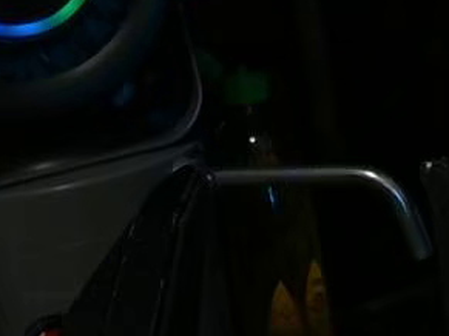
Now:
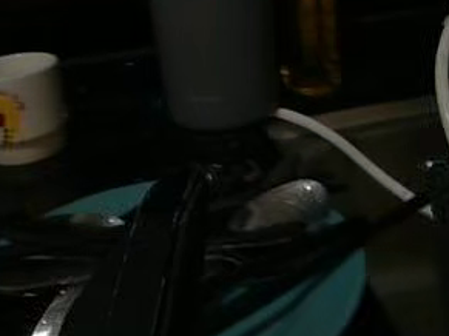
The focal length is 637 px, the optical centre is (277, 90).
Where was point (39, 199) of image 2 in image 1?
out of view
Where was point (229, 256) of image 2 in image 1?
out of view
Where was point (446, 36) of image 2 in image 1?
out of view
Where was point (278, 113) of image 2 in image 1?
out of view
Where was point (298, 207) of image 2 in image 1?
out of view
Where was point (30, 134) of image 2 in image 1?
out of view
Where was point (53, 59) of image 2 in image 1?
out of view
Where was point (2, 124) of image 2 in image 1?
out of view
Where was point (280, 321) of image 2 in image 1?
out of view
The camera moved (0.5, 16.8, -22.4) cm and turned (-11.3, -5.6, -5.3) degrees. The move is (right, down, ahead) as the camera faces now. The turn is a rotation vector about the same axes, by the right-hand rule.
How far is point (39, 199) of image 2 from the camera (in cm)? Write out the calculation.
Match in image 1: out of view, so can't triangulate
Estimated depth ≈ 49.6 cm
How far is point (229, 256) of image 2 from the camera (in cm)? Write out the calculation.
Match in image 1: out of view, so can't triangulate
Estimated depth ≈ 33.4 cm
